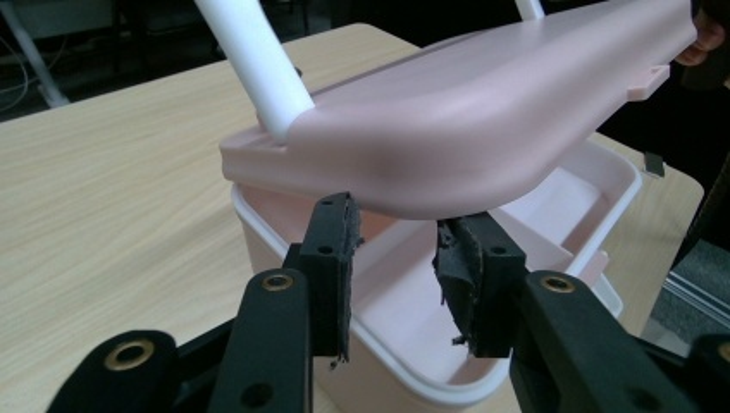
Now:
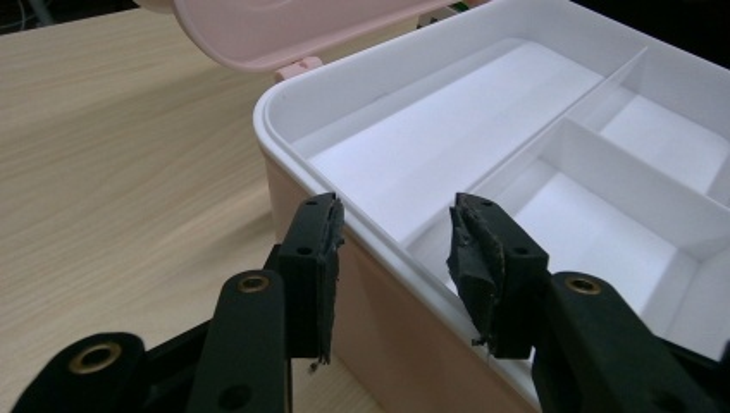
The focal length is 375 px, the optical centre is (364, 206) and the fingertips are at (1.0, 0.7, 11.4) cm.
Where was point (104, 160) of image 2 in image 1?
[114, 218]
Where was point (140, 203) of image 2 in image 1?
[145, 253]
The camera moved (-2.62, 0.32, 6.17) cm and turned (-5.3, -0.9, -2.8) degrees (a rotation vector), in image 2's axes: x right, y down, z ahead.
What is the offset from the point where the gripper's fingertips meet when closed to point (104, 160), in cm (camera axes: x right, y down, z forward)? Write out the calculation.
Same point in image 1: (114, 218)
Lens distortion: small
Corrected for the turn = (114, 218) rotated by (5.3, 0.9, 2.8) degrees = (122, 171)
Disparity in x = 122 − 104 = 18 px
Pixels from centre = 122 − 364 = -242 px
Depth = (focal length × move right − pixels from centre × move ahead) / disparity = (375 × (-2.62) − (-242) × 6.17) / 18 = (-982.5 − (-1493.14)) / 18 = 510.64 / 18 = 28.4 cm
Right of the camera ≈ -19.9 cm
Down from the camera ≈ -3.5 cm
Offset = (right, down, depth) − fingertips = (-19.9, -3.5, 28.4) − (1.0, 0.7, 11.4) = (-20.9, -4.2, 17.0) cm
Between the fingers? no
